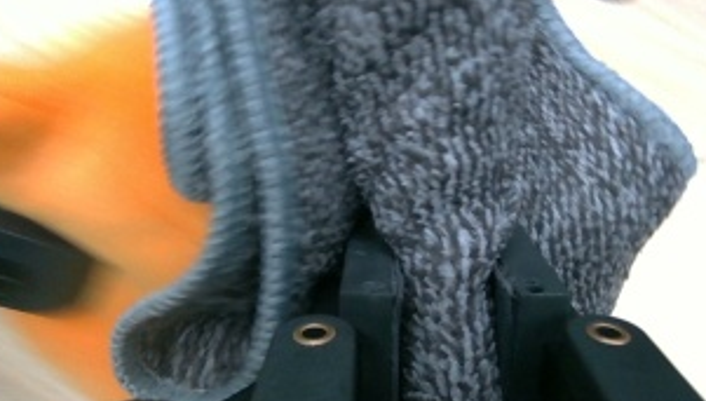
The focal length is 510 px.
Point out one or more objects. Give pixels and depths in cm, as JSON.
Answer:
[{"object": "grey towel", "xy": [453, 116], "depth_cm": 7.9}]

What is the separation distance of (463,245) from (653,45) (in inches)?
12.58

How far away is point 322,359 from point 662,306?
0.726 ft

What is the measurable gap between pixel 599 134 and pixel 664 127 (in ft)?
0.039

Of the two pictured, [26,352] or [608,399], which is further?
[26,352]

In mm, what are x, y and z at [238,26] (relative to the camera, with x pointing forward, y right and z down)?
(79, -17, -26)

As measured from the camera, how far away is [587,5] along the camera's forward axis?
1.098 ft

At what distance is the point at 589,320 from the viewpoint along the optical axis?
0.070 meters

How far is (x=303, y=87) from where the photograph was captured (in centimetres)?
8.3

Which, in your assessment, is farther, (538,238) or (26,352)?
(26,352)

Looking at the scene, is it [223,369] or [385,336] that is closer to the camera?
[385,336]

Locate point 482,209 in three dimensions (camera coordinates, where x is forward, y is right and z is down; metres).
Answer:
(0.081, 0.021, 0.002)

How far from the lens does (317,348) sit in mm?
66

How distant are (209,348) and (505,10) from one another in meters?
0.079

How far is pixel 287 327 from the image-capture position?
0.071 metres

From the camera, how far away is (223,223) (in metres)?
0.087

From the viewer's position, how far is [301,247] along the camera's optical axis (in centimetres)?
8.6

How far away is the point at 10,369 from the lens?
7.45 inches
